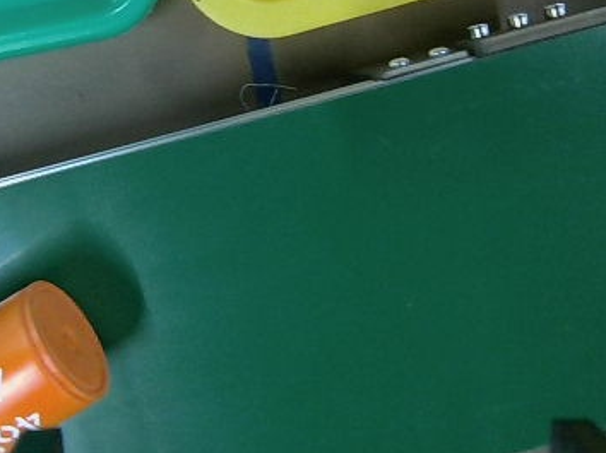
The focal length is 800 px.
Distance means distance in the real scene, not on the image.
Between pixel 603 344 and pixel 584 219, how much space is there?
0.158 ft

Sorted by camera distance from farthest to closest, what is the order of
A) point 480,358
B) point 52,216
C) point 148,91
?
point 148,91 > point 480,358 > point 52,216

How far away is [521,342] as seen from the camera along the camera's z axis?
0.307m

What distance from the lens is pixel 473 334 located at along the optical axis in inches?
12.00

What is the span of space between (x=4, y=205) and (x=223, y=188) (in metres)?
0.079

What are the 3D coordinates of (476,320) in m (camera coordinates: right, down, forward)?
(0.064, 0.034, 0.304)

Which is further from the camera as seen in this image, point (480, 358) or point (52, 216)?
point (480, 358)

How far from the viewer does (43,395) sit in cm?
26.1

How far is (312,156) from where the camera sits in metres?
0.286

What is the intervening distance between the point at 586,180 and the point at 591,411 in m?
0.088

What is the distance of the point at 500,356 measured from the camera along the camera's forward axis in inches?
12.11

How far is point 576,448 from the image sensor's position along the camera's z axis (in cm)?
14.1

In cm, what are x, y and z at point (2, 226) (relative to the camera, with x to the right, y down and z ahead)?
(-10.8, 0.0, 28.2)

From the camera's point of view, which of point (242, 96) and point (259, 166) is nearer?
point (259, 166)

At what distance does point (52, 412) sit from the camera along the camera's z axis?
0.267 meters

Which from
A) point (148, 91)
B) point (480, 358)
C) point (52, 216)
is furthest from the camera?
point (148, 91)

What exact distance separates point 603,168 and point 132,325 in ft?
0.592

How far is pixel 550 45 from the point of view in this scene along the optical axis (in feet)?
0.932

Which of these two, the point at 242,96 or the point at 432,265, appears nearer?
the point at 432,265

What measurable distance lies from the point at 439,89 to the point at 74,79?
0.158 metres

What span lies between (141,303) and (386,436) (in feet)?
0.344

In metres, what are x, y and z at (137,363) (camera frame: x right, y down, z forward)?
(-0.061, 0.051, 0.297)

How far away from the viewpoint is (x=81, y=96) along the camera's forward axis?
1.115ft
